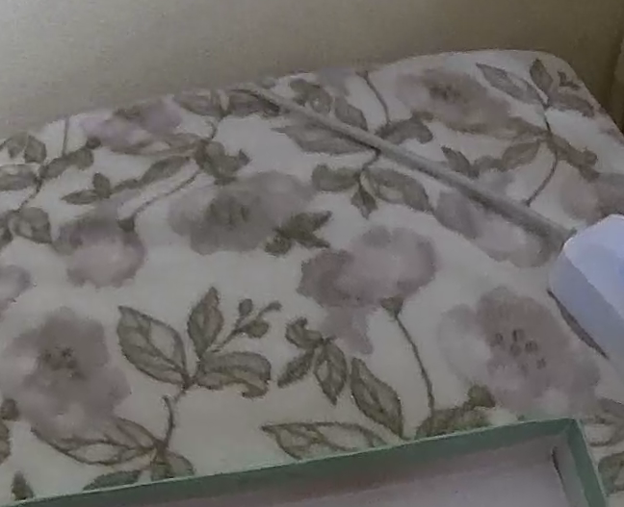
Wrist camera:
Operator: how much farther is the spot at (104, 24) compared to the spot at (134, 490)
Report lengths in inches.
Robot: 6.9 inches
Operator: How much depth separates the spot at (356, 427) from the spot at (487, 159), in inches?
Robot: 4.0 inches
Operator: Compare the depth of the spot at (406, 373) and the spot at (497, 99); which is closer to the camera?
Robot: the spot at (406, 373)
Operator: How far would I have to move to get from the spot at (487, 159) to the spot at (497, 99) in a straight line, in inches?
Robot: 2.6 inches
